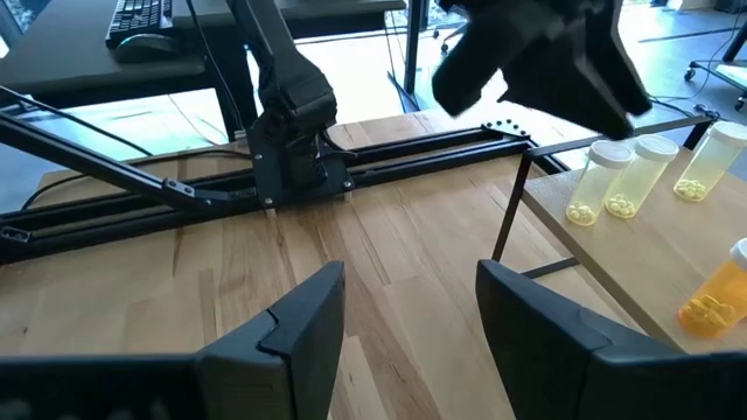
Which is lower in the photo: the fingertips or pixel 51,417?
pixel 51,417
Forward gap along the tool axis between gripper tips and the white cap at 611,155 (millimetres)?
162
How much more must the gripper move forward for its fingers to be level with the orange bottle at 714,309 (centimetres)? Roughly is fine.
8
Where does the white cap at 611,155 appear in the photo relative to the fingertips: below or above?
above
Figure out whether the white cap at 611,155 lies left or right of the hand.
right
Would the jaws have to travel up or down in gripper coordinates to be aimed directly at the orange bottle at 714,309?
down
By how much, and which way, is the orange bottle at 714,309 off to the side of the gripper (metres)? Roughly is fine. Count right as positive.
0.18
